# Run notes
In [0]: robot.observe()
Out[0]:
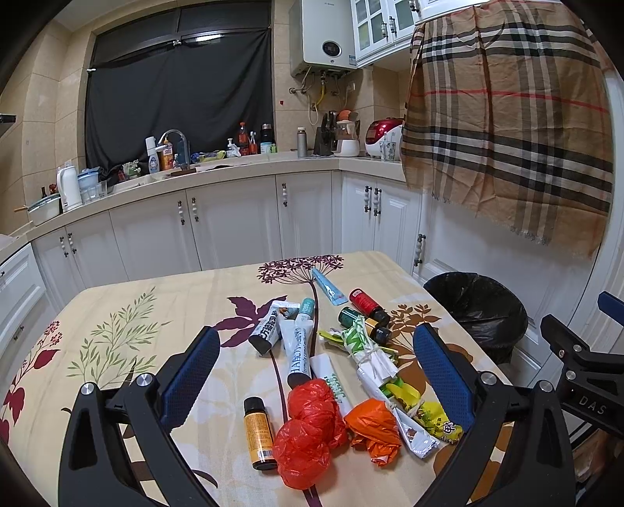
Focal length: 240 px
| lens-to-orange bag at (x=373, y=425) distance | 0.148 m. |
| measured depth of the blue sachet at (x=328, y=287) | 0.377 m. |
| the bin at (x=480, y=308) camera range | 0.531 m. |
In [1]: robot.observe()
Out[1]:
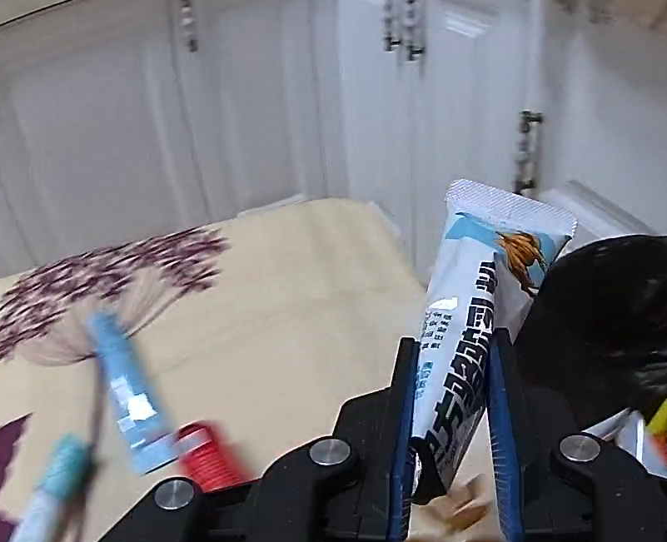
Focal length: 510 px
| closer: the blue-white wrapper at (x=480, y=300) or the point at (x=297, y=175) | The blue-white wrapper at (x=480, y=300). |
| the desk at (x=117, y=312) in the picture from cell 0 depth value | 0.325 m. |
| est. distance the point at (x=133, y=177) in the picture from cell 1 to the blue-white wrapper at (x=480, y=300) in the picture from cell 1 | 1.055 m. |
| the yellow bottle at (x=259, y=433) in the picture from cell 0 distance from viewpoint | 0.158 m. |
